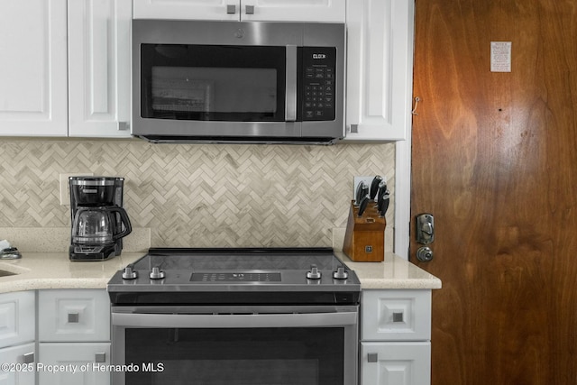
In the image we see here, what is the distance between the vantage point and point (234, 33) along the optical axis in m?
1.98

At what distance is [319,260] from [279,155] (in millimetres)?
520

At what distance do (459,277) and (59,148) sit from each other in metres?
1.88

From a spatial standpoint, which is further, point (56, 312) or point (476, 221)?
point (476, 221)

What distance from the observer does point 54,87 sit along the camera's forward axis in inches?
79.1

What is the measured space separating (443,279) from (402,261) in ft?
1.35

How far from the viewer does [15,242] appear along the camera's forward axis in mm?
2320

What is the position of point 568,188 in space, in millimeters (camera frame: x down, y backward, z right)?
(-17, -2443, 1286)

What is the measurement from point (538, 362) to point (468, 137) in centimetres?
110

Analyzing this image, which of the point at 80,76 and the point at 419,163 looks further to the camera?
the point at 419,163

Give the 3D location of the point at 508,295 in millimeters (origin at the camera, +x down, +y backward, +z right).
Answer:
(472, -2445, 1013)

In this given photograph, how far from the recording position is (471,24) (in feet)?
7.88

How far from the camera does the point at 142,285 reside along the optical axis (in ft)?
5.56

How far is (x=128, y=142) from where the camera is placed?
2.35m

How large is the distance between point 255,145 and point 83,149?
0.76m

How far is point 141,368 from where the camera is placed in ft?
5.61

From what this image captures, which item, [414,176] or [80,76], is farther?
[414,176]

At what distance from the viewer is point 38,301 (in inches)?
69.3

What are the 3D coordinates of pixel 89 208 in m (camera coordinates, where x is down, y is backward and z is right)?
(0.06, -2.08, -0.78)

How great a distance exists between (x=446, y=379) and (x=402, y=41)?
1522 mm

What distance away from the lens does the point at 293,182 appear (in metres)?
2.39
